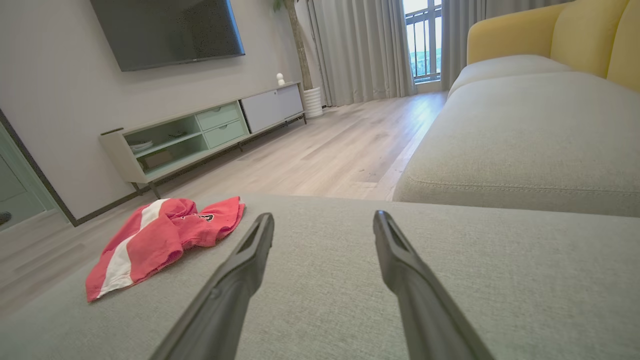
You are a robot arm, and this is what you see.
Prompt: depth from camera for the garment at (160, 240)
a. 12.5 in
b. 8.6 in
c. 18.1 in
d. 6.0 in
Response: a

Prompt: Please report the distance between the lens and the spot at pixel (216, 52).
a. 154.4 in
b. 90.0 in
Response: b

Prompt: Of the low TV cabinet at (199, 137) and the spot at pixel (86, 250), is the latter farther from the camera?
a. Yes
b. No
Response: b

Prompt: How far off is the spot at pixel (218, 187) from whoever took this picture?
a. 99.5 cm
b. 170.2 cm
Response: b

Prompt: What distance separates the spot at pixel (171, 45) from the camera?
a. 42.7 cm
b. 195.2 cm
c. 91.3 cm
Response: b

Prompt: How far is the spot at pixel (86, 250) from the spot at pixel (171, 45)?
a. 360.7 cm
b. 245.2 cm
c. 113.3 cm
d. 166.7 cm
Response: d

